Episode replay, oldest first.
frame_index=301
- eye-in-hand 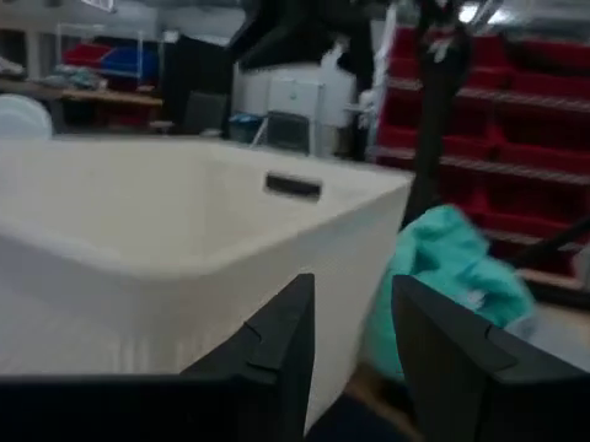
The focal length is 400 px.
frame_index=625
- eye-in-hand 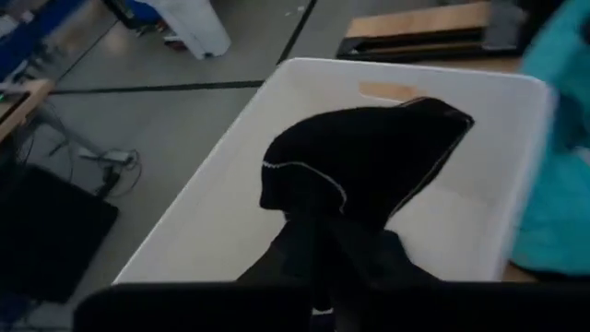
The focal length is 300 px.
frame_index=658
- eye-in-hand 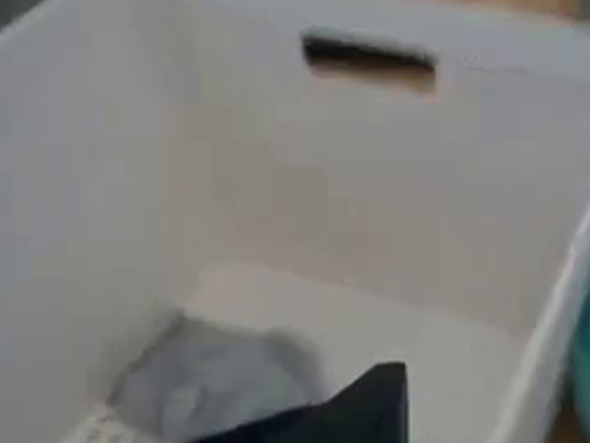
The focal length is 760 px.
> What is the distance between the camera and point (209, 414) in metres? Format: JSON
{"answer_m": 0.47}
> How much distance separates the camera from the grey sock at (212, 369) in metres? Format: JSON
{"answer_m": 0.49}
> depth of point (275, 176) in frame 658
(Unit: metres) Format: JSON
{"answer_m": 0.50}
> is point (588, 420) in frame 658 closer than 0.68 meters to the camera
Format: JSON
{"answer": true}
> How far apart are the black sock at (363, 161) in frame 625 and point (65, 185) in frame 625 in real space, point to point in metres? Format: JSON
{"answer_m": 2.15}
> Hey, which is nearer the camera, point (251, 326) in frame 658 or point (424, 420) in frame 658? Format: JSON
{"answer": "point (424, 420) in frame 658"}
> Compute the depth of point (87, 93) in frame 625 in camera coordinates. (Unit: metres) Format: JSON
{"answer_m": 3.70}
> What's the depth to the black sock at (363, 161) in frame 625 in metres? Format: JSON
{"answer_m": 0.11}
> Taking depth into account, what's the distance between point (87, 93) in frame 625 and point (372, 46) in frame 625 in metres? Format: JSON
{"answer_m": 4.10}
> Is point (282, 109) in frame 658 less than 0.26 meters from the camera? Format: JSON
{"answer": false}
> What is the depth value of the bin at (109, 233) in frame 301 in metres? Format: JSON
{"answer_m": 0.45}
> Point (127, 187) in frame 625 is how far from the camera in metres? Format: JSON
{"answer_m": 2.24}
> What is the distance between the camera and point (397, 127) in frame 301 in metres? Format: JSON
{"answer_m": 2.21}
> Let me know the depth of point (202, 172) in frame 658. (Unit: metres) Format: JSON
{"answer_m": 0.52}
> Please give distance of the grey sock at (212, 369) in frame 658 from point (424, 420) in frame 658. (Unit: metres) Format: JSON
{"answer_m": 0.14}
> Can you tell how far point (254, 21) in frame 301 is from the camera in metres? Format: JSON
{"answer_m": 0.39}
